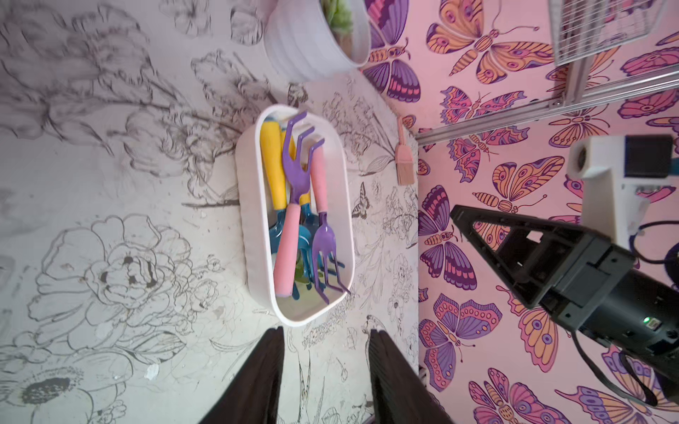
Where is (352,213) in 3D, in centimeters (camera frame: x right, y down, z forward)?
(5.0, 1.1, 49.0)

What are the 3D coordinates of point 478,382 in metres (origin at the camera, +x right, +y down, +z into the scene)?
(0.417, 0.452, 0.655)

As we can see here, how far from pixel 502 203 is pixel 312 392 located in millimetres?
674

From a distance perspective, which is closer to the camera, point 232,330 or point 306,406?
point 232,330

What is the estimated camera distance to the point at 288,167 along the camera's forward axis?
29.5cm

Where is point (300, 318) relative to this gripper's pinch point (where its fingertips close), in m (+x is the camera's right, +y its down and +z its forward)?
(-0.033, 0.071, 0.184)

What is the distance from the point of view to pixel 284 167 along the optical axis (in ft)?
0.954

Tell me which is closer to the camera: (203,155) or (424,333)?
(203,155)

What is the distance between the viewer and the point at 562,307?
0.502 ft

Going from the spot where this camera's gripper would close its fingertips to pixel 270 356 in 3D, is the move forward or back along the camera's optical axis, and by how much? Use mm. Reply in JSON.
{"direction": "back", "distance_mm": 19}

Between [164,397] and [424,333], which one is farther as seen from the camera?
[424,333]

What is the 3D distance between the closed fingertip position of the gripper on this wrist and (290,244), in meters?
0.191

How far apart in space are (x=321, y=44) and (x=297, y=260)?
0.258m

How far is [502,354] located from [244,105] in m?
0.822

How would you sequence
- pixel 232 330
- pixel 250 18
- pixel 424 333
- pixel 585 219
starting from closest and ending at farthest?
pixel 585 219
pixel 232 330
pixel 250 18
pixel 424 333

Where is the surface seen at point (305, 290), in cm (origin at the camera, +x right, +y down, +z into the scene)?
(-3.2, 10.5, 32.5)

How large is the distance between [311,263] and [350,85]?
382mm

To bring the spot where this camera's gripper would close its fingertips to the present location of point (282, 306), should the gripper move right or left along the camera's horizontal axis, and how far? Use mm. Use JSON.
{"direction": "left", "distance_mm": 54}

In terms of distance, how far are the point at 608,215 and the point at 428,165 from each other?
27.42 inches

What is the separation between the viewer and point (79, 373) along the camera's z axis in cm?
18.6

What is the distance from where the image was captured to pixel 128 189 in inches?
8.51

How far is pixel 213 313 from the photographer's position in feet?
0.873

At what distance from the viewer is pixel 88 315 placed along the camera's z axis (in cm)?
19.2

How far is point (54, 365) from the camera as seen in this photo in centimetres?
17.7

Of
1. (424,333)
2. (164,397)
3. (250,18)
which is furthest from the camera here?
(424,333)

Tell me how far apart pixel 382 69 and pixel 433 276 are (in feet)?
1.960

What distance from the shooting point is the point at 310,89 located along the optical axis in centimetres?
41.6
